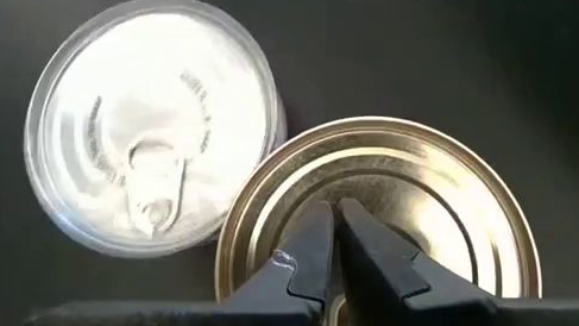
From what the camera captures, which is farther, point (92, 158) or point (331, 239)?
point (92, 158)

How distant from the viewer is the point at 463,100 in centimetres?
13.9

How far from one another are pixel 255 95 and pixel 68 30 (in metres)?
0.098

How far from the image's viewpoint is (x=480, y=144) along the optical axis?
0.136 metres

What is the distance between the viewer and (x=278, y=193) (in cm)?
11.1

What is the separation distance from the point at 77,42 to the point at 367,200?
10.5 cm

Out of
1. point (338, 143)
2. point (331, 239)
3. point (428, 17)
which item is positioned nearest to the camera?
point (331, 239)

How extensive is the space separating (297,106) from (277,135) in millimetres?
27

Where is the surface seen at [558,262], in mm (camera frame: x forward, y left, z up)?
(130, -94, -35)

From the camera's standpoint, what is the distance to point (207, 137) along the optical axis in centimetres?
11.7

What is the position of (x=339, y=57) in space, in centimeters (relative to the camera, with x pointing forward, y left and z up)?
(14.6, -1.9, 4.0)

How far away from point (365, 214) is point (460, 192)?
29mm

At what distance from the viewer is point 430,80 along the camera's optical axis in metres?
0.141

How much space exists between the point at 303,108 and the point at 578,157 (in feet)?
0.328

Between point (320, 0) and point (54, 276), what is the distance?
5.85 inches

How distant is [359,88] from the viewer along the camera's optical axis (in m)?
0.144

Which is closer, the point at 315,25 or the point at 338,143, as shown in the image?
the point at 338,143

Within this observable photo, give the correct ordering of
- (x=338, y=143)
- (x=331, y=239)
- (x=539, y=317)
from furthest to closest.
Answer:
(x=338, y=143)
(x=331, y=239)
(x=539, y=317)

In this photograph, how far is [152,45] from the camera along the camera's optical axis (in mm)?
123

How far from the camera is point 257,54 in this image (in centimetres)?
11.9

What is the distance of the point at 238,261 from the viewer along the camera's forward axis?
110 millimetres

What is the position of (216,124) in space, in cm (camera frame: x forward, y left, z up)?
(11.8, 2.2, 1.2)
